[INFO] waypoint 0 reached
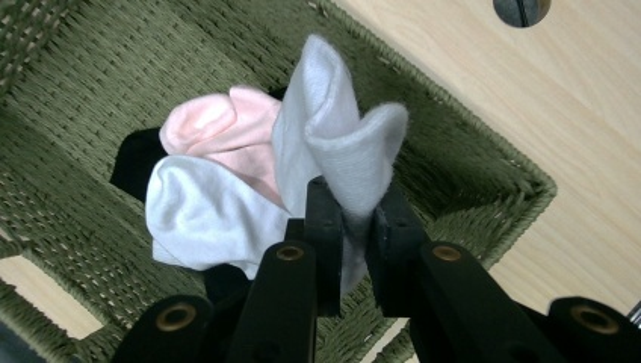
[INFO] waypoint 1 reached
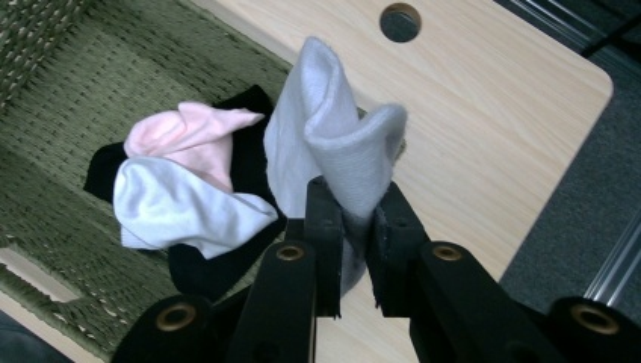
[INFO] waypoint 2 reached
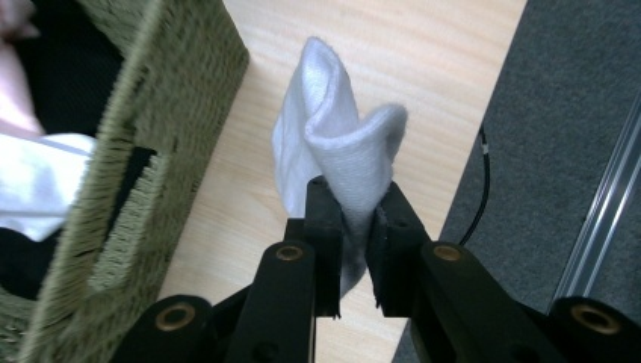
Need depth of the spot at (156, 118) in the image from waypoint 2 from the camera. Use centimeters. 15.6 cm
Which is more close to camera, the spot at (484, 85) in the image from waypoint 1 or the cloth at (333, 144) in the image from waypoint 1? the cloth at (333, 144) in the image from waypoint 1
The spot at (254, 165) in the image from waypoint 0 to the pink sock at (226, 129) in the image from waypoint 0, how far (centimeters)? 4.3 cm
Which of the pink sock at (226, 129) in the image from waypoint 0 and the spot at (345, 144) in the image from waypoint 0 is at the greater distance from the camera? the pink sock at (226, 129) in the image from waypoint 0
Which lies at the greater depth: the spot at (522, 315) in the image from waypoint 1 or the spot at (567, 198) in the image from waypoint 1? the spot at (567, 198) in the image from waypoint 1
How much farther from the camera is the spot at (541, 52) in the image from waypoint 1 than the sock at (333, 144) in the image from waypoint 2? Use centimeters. 30.1 cm
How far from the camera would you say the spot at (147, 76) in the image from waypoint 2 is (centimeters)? 13.9 cm
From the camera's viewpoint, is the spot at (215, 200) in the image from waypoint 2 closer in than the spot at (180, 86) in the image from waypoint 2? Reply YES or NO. NO
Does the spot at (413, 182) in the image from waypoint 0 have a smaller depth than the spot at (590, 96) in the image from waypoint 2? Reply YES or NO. YES
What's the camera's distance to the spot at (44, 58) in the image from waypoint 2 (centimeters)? 23.5 cm
